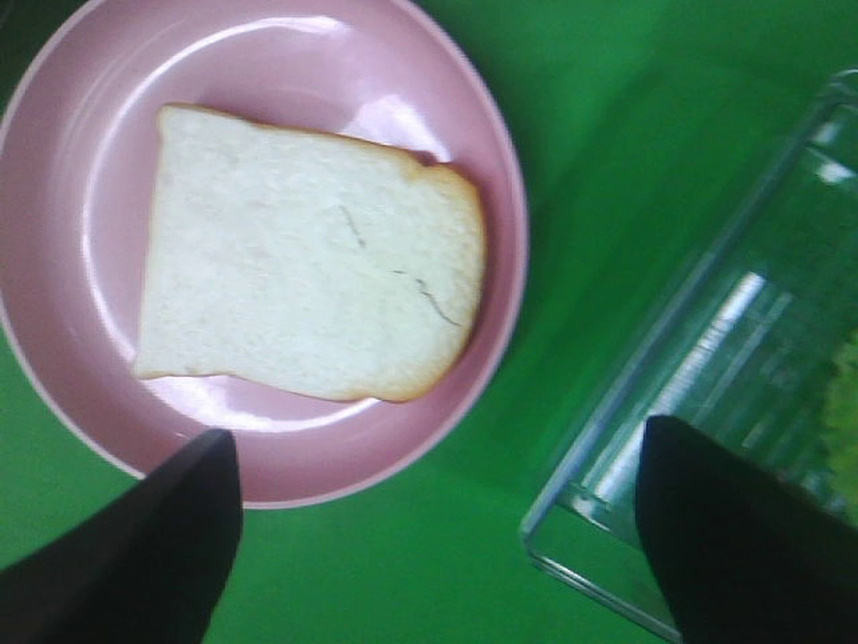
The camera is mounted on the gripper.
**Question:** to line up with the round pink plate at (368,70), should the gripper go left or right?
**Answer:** left

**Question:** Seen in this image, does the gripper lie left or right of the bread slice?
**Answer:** right

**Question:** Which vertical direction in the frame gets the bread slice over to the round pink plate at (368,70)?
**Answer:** up

